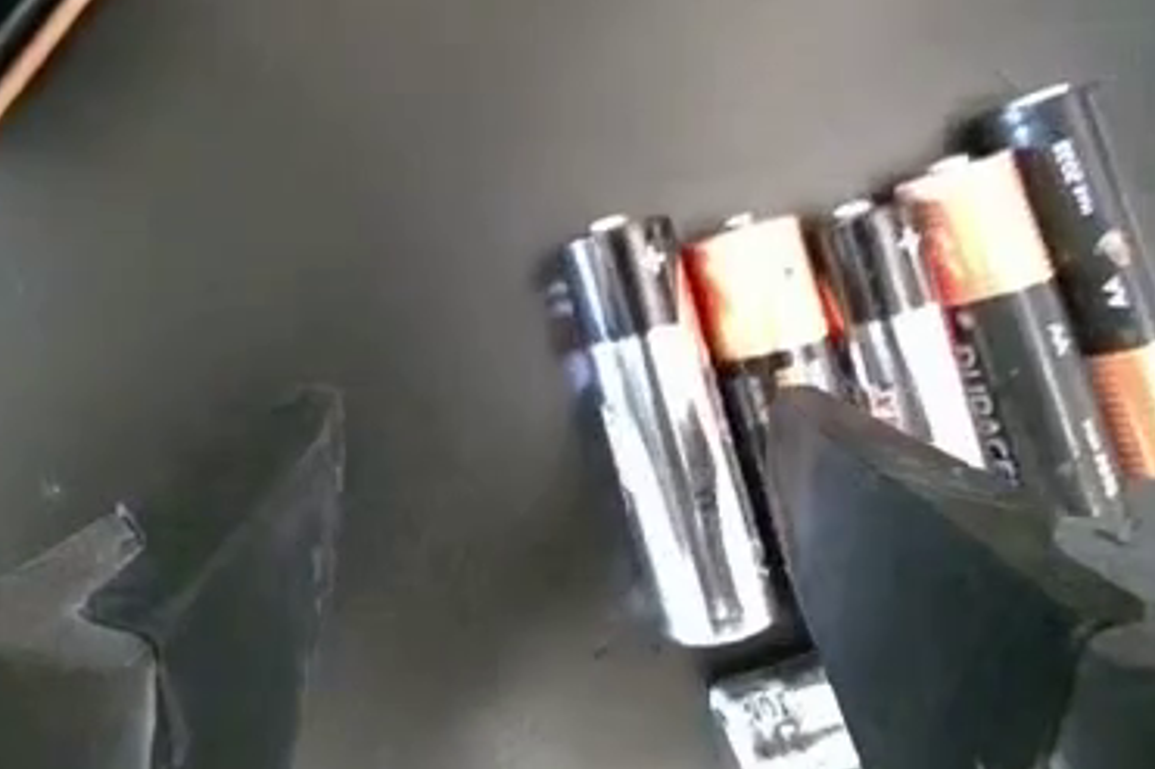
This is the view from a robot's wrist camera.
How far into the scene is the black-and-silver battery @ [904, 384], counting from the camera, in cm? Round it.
Approx. 11 cm.

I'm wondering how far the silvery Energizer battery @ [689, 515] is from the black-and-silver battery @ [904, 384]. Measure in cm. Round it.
Approx. 3 cm.

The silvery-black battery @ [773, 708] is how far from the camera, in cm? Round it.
Approx. 11 cm.

